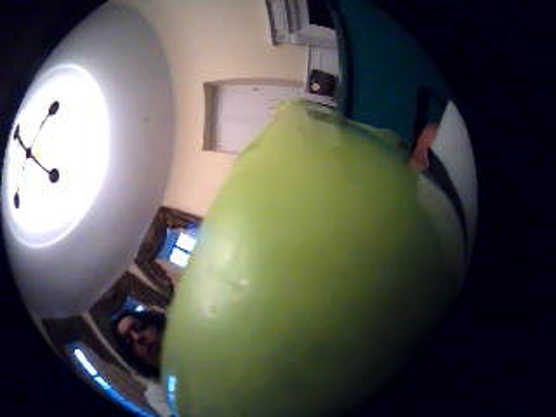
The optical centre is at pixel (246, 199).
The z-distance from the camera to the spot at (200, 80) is 2.17 m.
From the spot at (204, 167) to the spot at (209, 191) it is 0.57 m.
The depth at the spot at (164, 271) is 2.18 m.
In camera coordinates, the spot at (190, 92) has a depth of 2.38 m.
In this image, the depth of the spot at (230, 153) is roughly 2.73 m.
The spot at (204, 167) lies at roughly 2.88 m from the camera.
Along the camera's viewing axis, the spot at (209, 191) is 2.86 m out.
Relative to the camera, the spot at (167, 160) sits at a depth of 3.01 m.
